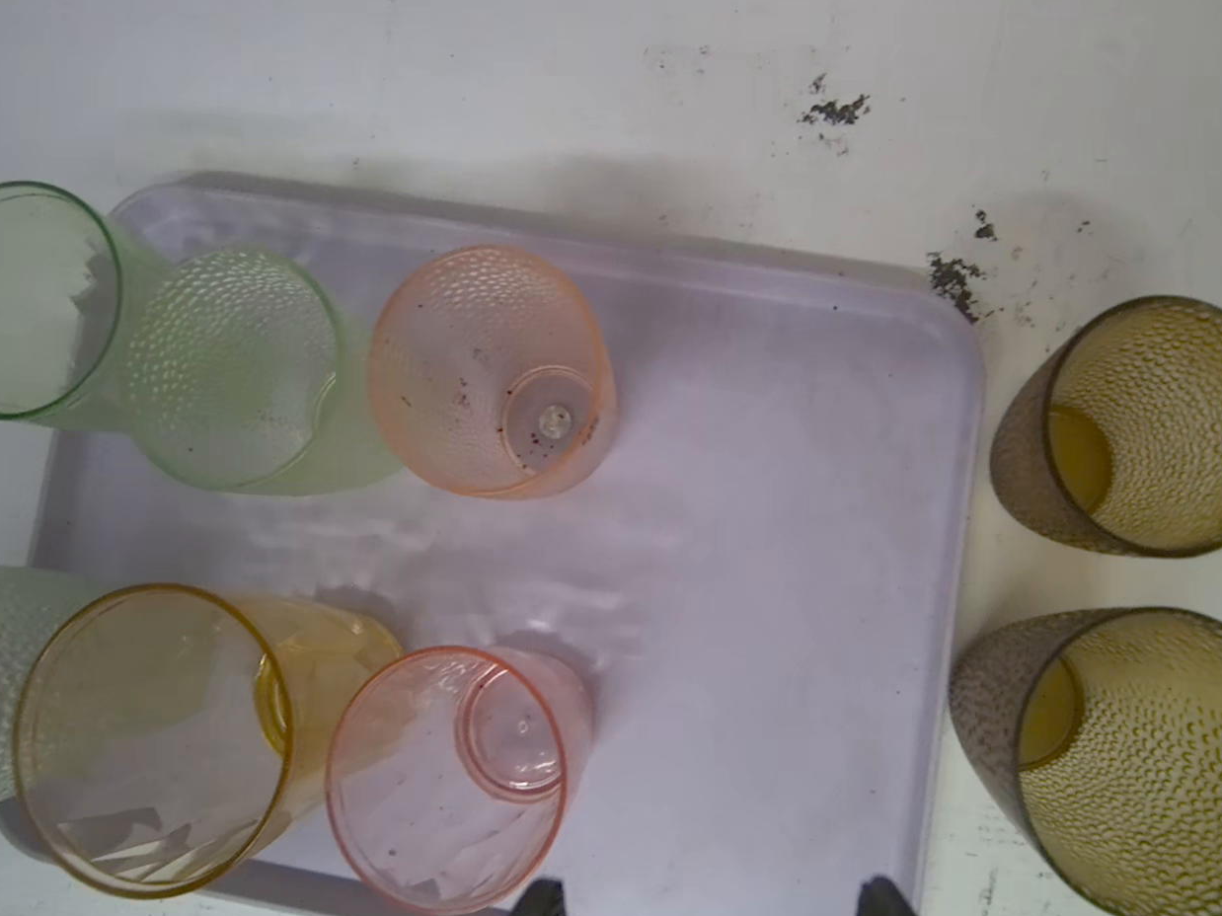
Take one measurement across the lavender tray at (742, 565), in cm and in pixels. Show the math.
Actual size ≈ 39.2 cm
Edge pixels: (39, 514), (951, 646)
Apparent size = √((951 − 39)² + (646 − 514)²) = 922 px
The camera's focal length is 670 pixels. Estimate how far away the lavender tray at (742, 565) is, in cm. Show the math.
Distance from the camera = focal length × actual size ÷ apparent size = 670 × 39.2 ÷ 922 = 28.5 cm
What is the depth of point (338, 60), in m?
0.301
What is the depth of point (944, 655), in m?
0.258
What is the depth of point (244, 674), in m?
0.270
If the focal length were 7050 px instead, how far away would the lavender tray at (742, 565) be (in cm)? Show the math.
Distance from the camera = focal length × actual size ÷ apparent size = 7050 × 39.2 ÷ 922 = 299.7 cm
